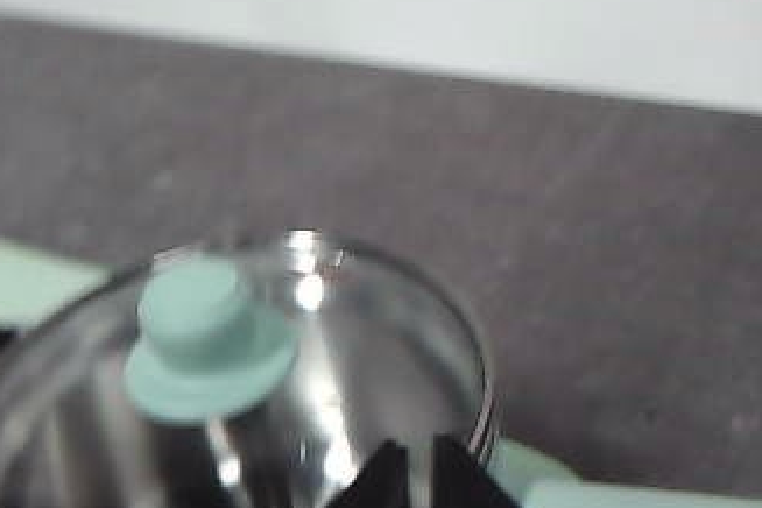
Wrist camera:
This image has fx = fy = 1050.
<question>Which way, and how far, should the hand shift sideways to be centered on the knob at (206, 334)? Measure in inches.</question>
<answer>Best guess: 2.2 in left.</answer>
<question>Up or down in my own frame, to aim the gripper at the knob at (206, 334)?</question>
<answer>You'd move down.</answer>
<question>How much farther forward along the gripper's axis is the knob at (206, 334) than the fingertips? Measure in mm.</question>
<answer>148 mm.</answer>
